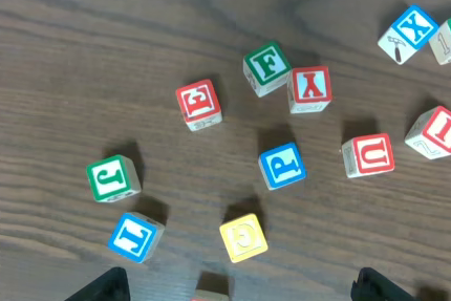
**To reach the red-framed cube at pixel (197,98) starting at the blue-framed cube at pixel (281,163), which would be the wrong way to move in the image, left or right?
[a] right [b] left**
a

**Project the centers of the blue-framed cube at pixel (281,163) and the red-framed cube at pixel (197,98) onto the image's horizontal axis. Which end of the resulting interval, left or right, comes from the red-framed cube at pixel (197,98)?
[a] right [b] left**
b

